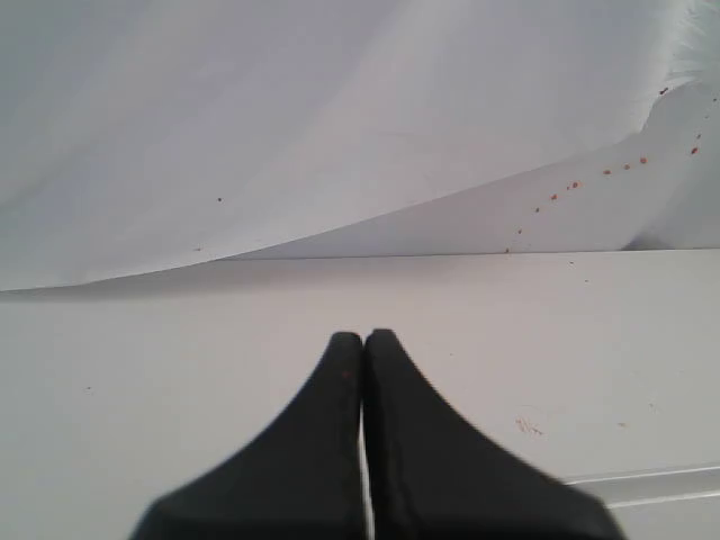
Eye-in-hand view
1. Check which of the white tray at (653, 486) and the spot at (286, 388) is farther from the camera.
The spot at (286, 388).
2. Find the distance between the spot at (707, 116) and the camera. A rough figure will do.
654 mm.
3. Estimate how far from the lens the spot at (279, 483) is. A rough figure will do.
61 mm.
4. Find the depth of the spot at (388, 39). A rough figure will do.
545 mm.
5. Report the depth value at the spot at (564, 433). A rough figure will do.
431 mm.
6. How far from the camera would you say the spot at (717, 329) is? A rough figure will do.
567 mm.
